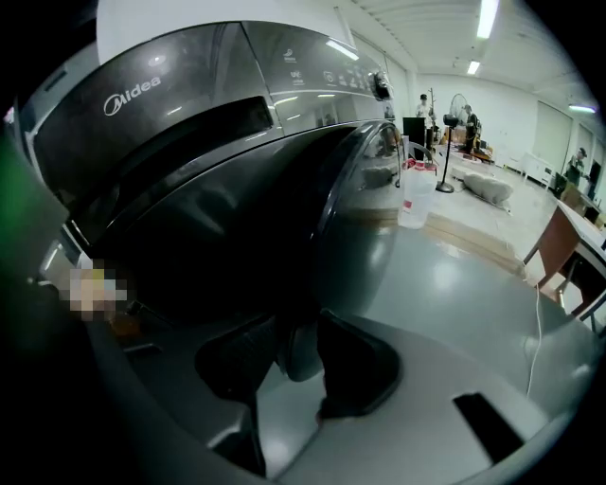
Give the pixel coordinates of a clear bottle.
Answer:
[414, 200]

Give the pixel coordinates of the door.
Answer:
(312, 217)

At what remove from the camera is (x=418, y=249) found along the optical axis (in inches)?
32.19

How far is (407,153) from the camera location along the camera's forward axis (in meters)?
1.463

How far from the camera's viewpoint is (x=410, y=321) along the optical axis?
0.517 m
